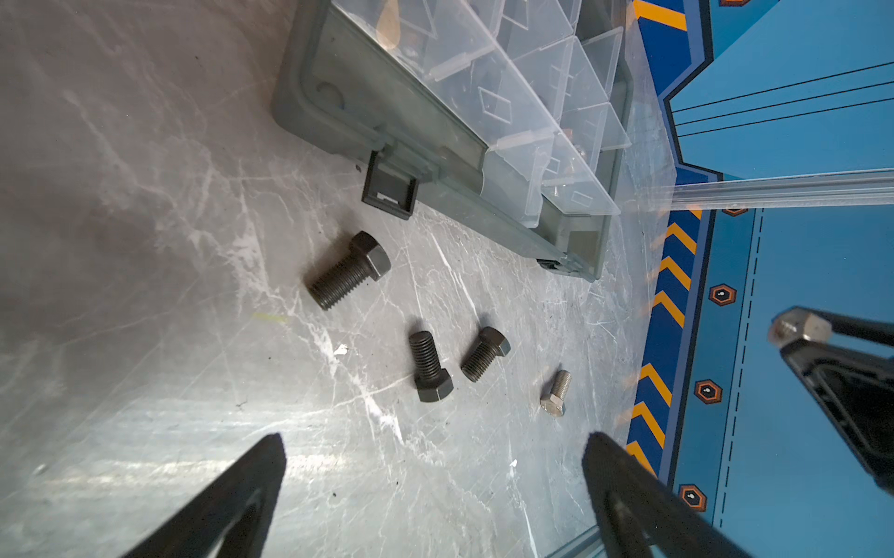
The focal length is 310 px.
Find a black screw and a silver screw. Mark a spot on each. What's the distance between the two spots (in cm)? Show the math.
Black screw: at (368, 262), depth: about 15.9 cm
Silver screw: at (554, 401), depth: about 34.0 cm
Offset in the image plane: about 21.2 cm
Depth offset = 34.0 - 15.9 = 18.1 cm
Straight-line distance = sqrt(offset in the image plane^2 + depth offset^2) = sqrt(21.2^2 + 18.1^2) = 27.9 cm
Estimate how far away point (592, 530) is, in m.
0.539
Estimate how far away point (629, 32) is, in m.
0.438
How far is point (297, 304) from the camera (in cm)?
15.8
